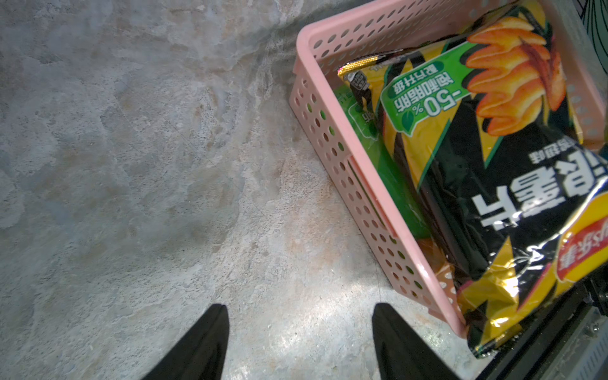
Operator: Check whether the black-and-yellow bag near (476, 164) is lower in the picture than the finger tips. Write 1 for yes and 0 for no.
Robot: 0.
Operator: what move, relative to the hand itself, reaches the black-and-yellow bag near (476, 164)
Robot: 11 centimetres right / 4 centimetres up / 7 centimetres forward.
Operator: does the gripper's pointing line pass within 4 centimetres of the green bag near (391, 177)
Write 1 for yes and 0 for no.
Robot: 0
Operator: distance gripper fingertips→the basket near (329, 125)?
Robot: Approx. 13 centimetres.
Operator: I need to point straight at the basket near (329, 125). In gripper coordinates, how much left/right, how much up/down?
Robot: 2 centimetres right / 6 centimetres up.
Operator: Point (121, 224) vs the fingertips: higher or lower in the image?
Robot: Higher.
